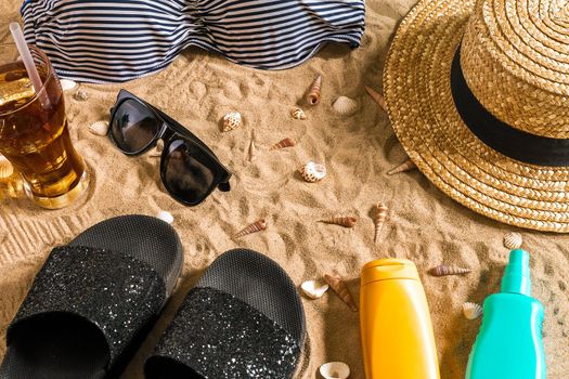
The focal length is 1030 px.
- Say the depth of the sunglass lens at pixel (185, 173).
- 40.2 in
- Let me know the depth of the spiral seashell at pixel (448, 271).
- 38.5 in
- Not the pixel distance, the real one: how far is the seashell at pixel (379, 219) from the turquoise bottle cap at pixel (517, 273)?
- 5.9 in
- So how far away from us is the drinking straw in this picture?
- 35.6 in
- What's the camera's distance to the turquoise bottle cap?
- 36.5 in
